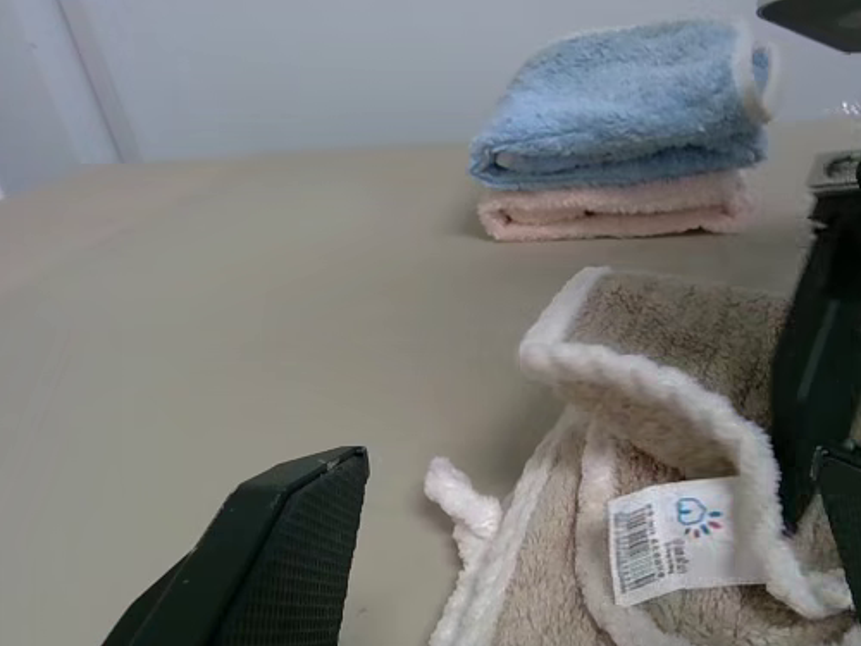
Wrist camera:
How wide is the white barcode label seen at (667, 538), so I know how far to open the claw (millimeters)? Close to 27 mm.
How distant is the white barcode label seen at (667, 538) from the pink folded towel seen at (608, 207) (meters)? approx 0.276 m
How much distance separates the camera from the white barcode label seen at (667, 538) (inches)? About 5.8 in from the camera.
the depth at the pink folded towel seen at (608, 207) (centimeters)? About 38.2 cm.
